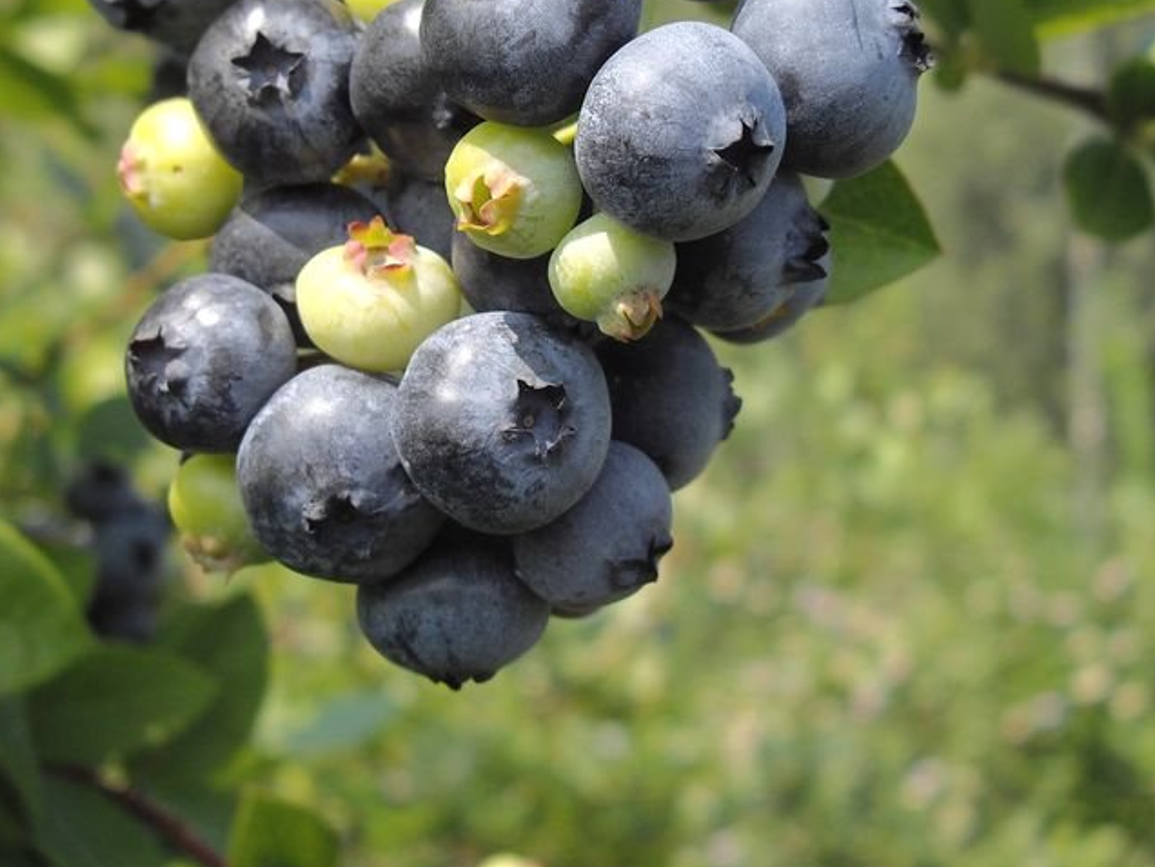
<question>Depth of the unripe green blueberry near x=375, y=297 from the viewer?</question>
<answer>The z-distance from the camera to the unripe green blueberry near x=375, y=297 is 0.165 m.</answer>
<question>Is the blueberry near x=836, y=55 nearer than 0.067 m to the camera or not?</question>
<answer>No</answer>
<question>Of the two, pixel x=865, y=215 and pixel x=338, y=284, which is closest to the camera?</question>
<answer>In this photo, of pixel x=865, y=215 and pixel x=338, y=284, the one closer to the camera is pixel x=338, y=284.</answer>
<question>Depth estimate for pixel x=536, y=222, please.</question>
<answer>Measured from the camera, pixel x=536, y=222 is 0.160 m away.</answer>
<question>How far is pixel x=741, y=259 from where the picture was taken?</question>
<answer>Pixel x=741, y=259 is at a depth of 0.164 m.</answer>
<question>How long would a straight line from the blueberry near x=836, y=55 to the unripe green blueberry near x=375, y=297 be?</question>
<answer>The 3D distance between the blueberry near x=836, y=55 and the unripe green blueberry near x=375, y=297 comes to 0.036 m.</answer>
